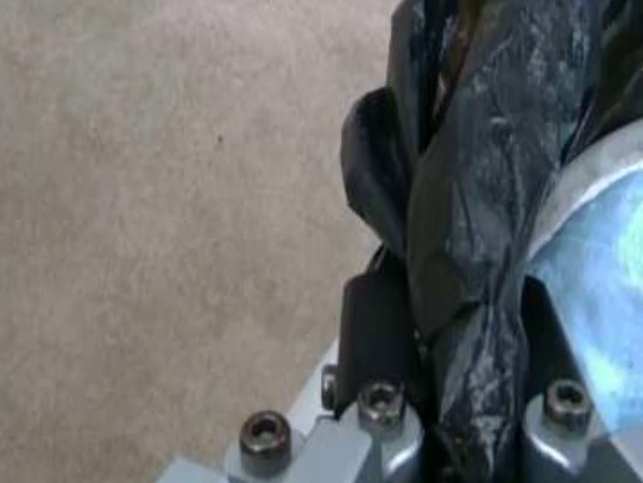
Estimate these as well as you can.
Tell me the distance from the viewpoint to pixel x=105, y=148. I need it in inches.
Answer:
23.7 inches
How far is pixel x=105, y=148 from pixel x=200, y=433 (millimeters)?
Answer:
236 millimeters
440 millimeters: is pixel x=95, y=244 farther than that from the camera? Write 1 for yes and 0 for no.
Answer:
1
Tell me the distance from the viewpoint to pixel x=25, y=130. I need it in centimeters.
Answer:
57.3 centimeters
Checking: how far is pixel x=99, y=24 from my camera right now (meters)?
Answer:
0.663 meters
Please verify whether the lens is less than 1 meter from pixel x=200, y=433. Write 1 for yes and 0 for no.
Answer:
1
